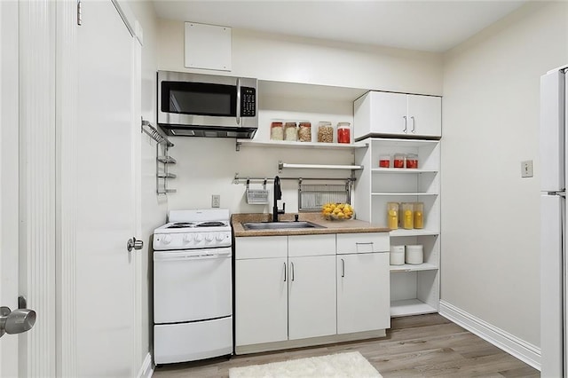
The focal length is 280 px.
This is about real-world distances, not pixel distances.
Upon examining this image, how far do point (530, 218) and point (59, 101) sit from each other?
8.92ft

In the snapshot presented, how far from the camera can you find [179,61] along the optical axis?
2.27 m

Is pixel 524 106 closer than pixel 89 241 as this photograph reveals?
No

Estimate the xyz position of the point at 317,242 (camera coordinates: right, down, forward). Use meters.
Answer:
(0.26, 0.41, 2.14)

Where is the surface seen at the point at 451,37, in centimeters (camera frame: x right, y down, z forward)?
(150, -136, 250)

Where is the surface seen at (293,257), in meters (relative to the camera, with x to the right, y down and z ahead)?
(0.07, 0.52, 2.10)

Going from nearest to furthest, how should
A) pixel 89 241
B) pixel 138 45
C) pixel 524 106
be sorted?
pixel 89 241
pixel 138 45
pixel 524 106

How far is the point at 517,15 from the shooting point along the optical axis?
2.10m

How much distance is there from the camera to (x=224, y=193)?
2.63 metres

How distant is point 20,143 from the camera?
2.28 feet

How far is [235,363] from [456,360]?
158 cm

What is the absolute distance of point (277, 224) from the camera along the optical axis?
8.44ft

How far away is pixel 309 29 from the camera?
7.84ft

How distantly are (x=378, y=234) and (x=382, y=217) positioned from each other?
751mm

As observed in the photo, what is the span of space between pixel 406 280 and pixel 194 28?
3182 millimetres

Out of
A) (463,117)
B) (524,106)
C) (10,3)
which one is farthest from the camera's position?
(463,117)

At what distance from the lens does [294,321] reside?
2096 mm

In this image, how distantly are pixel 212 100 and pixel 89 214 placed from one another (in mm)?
1386

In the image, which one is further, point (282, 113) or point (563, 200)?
point (282, 113)

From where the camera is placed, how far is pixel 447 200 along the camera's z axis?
2.71 metres

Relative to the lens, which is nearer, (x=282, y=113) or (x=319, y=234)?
(x=319, y=234)

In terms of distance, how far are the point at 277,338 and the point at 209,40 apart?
2.42 m

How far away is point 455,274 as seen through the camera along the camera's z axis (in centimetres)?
262
